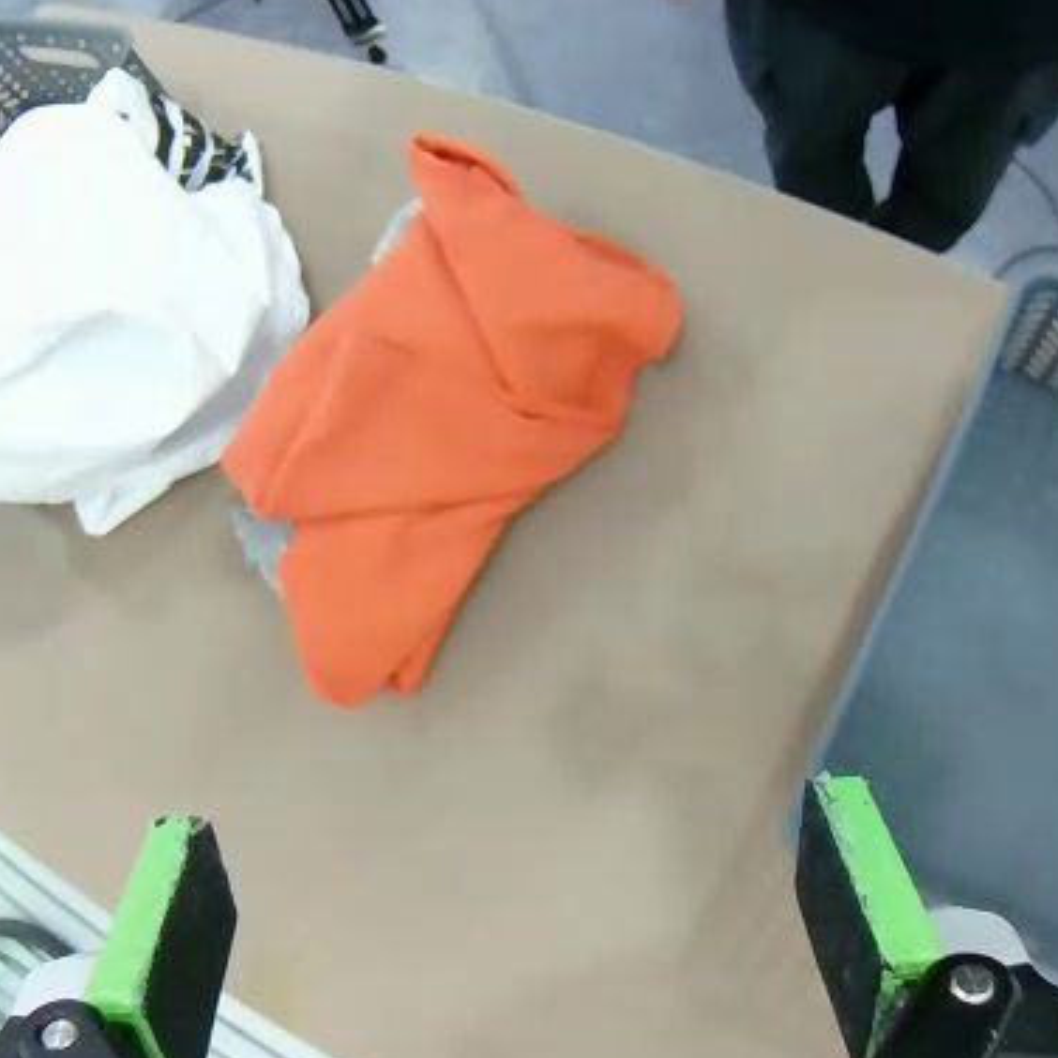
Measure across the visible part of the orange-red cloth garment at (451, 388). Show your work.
Actual size ≈ 26.7 cm
Opposite edges: (296, 636), (556, 221)
Size in the image = √((556 - 296)² + (636 - 221)²) = 490 px
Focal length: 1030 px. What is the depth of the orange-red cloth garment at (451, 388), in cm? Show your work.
Depth = focal length · actual size / size in the image = 1030 · 26.7 / 490 = 56.1 cm
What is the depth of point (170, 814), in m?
0.608
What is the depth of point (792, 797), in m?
0.546
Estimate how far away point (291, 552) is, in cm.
55.1
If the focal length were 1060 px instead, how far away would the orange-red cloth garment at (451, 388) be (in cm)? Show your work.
Depth = focal length · actual size / size in the image = 1060 · 26.7 / 490 = 57.8 cm
